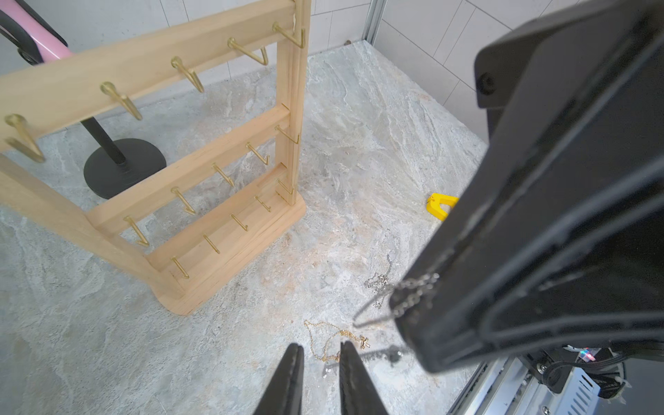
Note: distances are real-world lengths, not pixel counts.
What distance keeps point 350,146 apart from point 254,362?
1.309 ft

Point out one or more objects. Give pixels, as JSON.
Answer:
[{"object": "silver necklace", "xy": [419, 280]}, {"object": "gold chain", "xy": [363, 341]}]

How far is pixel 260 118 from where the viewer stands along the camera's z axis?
23.8cm

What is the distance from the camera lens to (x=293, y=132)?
10.42 inches

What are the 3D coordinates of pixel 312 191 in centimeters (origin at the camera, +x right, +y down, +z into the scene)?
(-1.9, -4.5, 42.8)

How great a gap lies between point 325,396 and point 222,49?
35.3 centimetres

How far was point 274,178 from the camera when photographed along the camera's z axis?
32.3 centimetres

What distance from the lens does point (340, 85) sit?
58.0 cm

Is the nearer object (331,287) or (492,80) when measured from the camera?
(492,80)

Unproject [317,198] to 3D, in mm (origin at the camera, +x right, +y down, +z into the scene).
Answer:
(-10, -33, 423)

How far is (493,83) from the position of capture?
0.081 m

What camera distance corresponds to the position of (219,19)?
0.149 meters

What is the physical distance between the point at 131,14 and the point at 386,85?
53.4cm

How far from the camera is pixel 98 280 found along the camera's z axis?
0.312m

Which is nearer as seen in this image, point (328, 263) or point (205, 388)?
point (205, 388)

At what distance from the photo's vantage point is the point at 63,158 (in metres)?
0.383

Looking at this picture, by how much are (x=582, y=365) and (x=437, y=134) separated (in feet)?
1.502

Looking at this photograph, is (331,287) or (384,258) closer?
(331,287)
